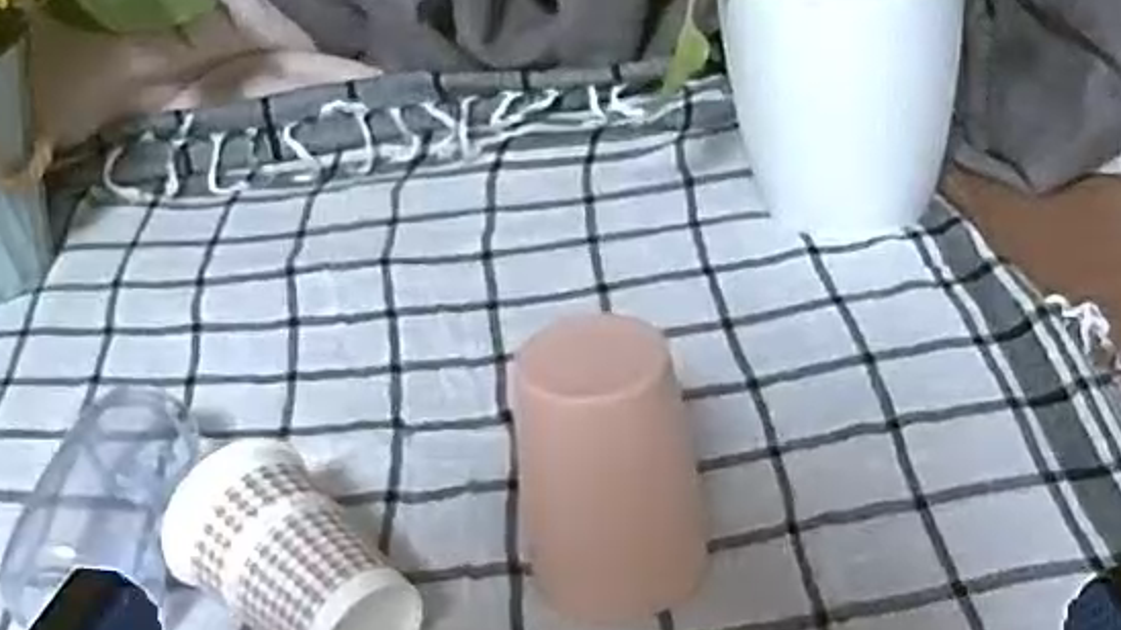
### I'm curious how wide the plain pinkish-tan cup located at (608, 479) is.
The width of the plain pinkish-tan cup located at (608, 479) is 6.8 cm.

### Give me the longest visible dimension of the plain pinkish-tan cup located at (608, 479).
The object referred to as the plain pinkish-tan cup located at (608, 479) is roughly 12.3 cm long.

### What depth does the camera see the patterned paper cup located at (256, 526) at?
The depth of the patterned paper cup located at (256, 526) is 47.0 cm.

